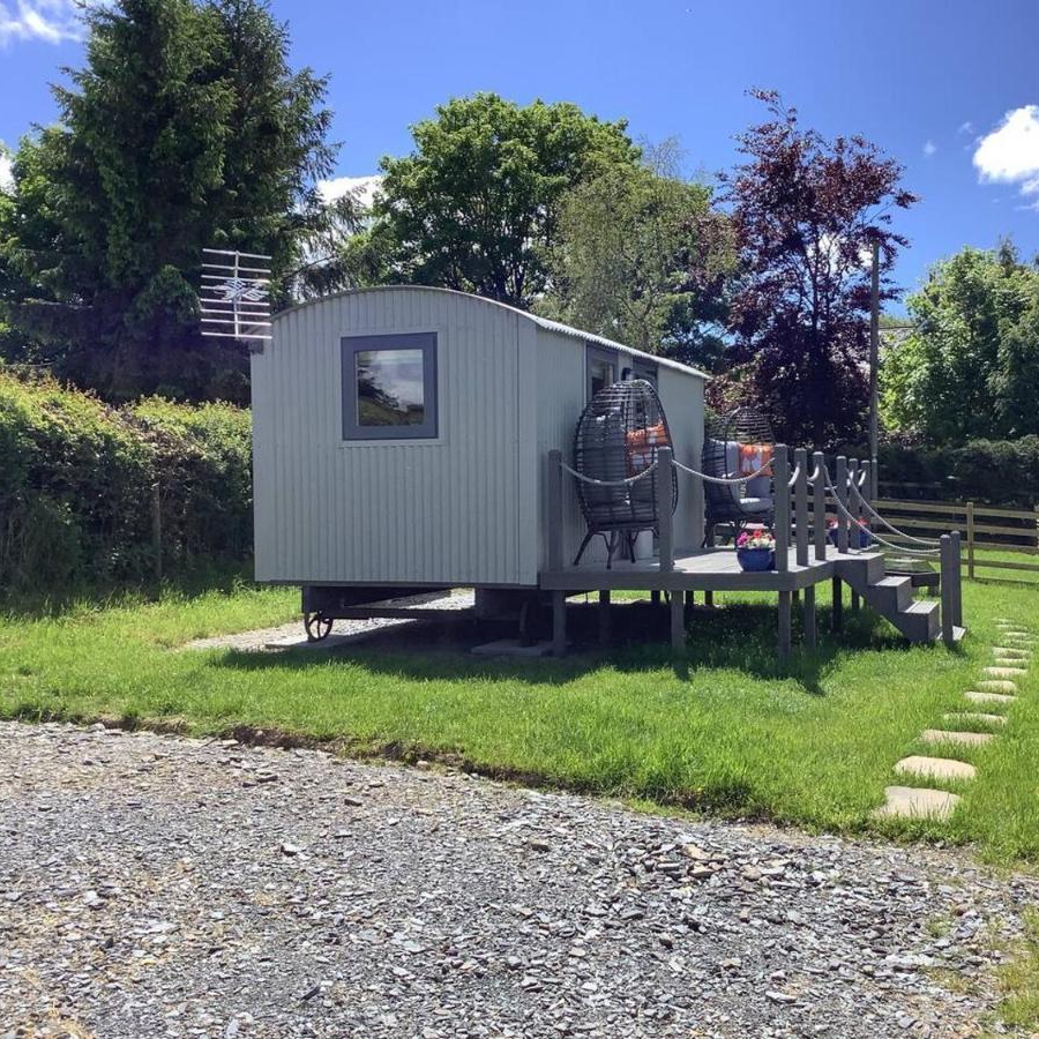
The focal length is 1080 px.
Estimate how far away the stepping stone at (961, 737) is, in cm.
557.0
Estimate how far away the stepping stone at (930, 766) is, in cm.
498.4
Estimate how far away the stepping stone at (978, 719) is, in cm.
595.7
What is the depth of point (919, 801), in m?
4.414
